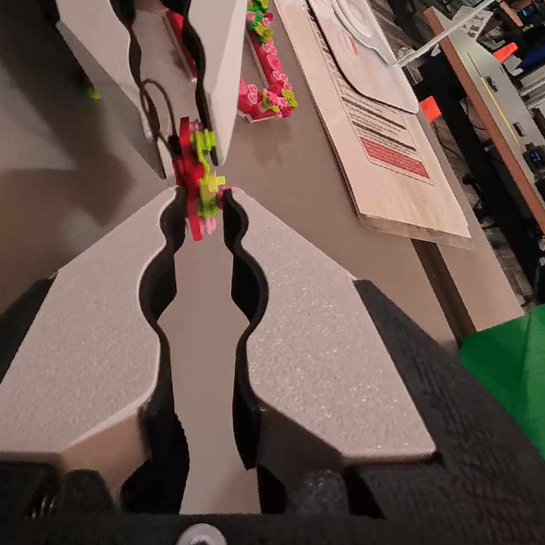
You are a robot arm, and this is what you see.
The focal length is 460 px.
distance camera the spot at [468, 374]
Roughly 8.3 cm.
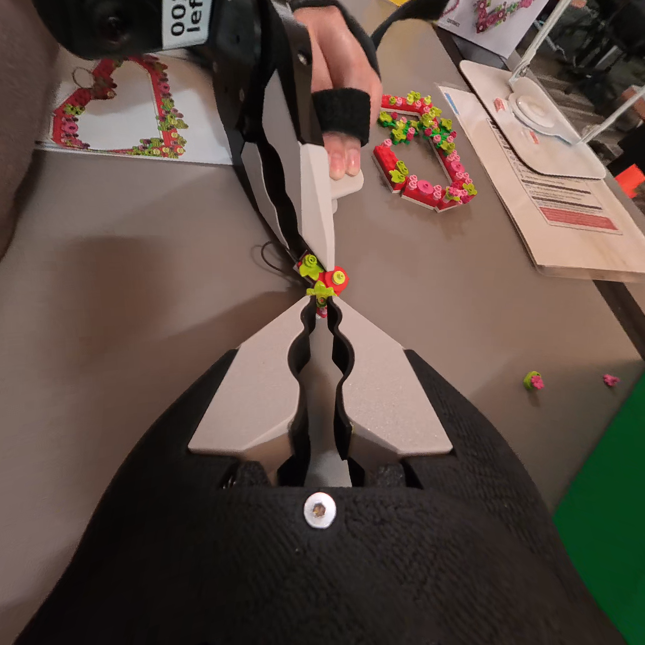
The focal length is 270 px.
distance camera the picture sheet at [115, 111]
Roughly 19.4 cm.
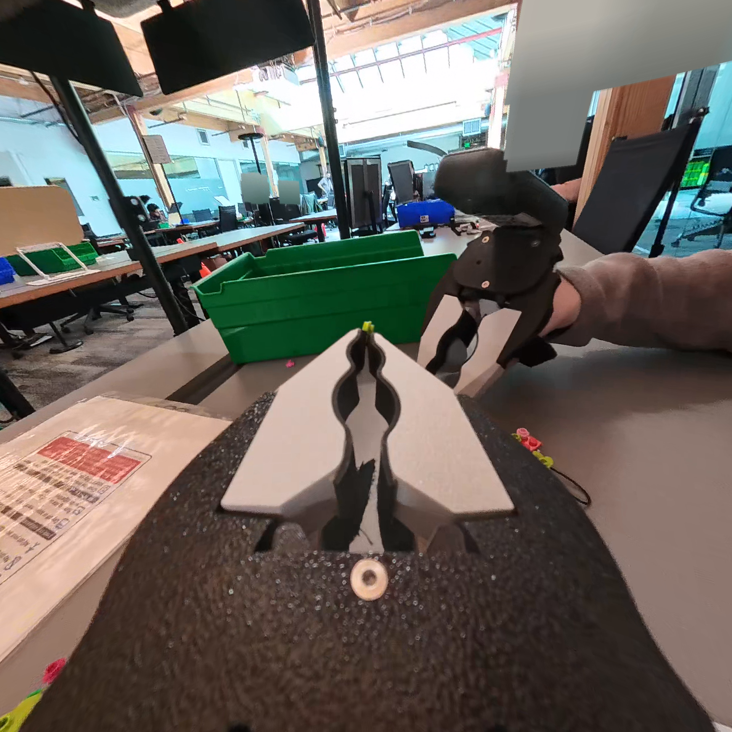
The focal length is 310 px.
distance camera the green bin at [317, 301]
Roughly 33.8 cm.
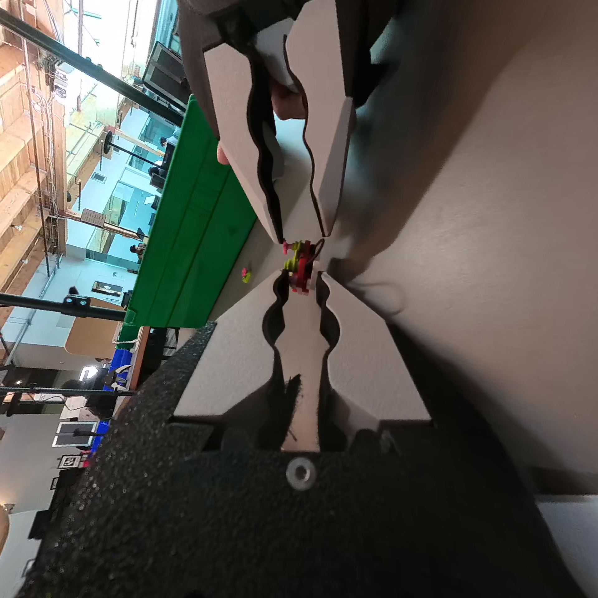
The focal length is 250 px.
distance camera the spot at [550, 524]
Roughly 6.5 cm.
